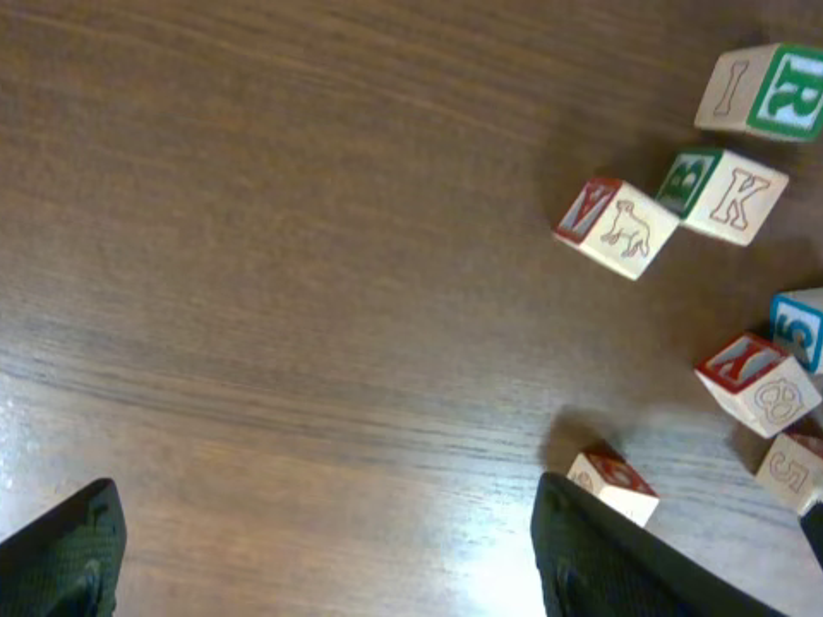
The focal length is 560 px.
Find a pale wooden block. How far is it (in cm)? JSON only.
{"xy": [618, 225], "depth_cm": 22.1}
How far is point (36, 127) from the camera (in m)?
0.232
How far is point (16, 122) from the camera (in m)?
0.231
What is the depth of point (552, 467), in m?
0.293
